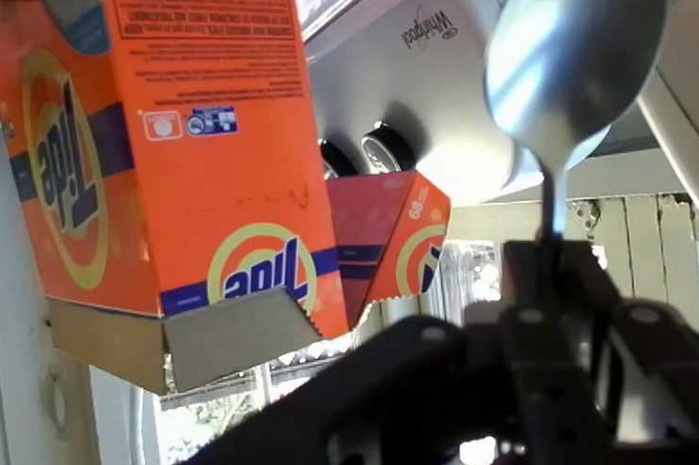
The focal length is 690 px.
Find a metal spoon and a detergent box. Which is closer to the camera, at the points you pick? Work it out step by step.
Metal spoon: pixel (576, 39), depth ~ 14.2 cm
Detergent box: pixel (145, 58), depth ~ 30.1 cm
Depths: 14.2 < 30.1
Closer: metal spoon
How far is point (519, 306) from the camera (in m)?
0.13
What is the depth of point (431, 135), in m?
0.51
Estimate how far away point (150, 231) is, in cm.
30.0
